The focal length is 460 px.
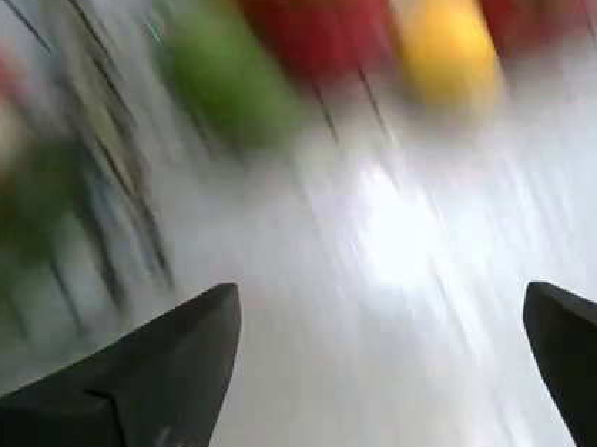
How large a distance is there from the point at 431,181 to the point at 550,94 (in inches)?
3.91

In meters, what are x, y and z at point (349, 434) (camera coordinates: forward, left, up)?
(0.253, -0.029, -0.117)

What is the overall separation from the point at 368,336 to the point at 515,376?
0.09m

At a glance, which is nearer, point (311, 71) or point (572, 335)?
point (572, 335)

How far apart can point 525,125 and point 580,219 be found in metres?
0.07

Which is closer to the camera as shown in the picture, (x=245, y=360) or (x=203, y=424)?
(x=203, y=424)

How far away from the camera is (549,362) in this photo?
0.301 feet

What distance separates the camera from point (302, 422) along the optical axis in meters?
0.26

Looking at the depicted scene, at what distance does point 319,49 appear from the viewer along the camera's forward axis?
237 mm

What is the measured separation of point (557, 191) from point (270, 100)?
18.2 centimetres

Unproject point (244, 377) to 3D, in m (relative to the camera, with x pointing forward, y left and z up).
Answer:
(0.267, 0.030, -0.088)

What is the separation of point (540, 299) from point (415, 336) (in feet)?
0.57

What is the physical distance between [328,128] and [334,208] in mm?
53

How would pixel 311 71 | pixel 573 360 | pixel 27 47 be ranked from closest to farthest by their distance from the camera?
pixel 573 360 → pixel 311 71 → pixel 27 47

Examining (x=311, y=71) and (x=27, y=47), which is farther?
(x=27, y=47)

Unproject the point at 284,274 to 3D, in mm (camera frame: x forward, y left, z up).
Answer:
(279, 8, -30)

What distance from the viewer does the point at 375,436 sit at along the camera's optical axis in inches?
9.90

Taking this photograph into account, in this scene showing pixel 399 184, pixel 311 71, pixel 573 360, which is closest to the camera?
pixel 573 360

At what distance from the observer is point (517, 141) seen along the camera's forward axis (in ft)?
0.92

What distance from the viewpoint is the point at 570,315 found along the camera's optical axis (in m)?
0.08

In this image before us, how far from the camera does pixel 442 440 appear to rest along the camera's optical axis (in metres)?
0.25

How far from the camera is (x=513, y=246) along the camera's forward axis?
266 millimetres

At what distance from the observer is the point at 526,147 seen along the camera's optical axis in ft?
0.92
